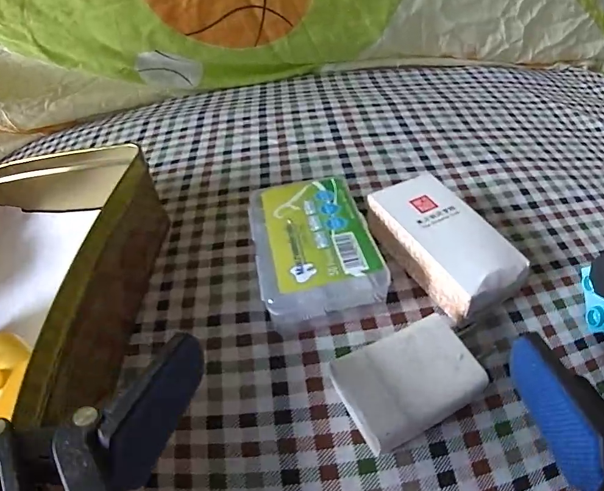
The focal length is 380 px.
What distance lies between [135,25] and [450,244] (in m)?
0.31

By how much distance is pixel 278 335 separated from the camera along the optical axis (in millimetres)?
161

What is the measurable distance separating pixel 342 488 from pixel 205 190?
0.19 m

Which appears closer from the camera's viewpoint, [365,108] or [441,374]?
[441,374]

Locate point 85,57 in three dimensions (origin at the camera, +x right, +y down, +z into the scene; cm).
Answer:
(-21.5, -17.3, 28.1)

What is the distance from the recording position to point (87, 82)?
1.003ft

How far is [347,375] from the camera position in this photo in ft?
0.40

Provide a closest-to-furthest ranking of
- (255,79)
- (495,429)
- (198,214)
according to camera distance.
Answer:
1. (495,429)
2. (198,214)
3. (255,79)

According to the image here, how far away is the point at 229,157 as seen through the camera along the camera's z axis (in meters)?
0.27

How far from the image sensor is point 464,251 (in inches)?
5.88

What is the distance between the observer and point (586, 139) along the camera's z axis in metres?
0.26

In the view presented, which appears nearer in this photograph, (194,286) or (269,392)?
(269,392)

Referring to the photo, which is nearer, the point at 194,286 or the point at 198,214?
the point at 194,286

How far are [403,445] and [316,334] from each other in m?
0.06

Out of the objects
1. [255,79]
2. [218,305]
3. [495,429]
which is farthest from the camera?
[255,79]

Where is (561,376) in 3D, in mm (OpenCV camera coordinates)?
(64, 34, 73)

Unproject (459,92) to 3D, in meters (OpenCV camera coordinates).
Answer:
(0.150, -0.150, 0.319)

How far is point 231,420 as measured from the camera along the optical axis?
134 millimetres

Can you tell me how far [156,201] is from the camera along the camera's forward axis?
201 mm

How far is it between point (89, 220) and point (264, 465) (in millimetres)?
188

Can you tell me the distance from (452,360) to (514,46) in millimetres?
401

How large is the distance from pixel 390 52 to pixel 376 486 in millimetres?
371

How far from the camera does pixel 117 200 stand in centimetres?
16.1
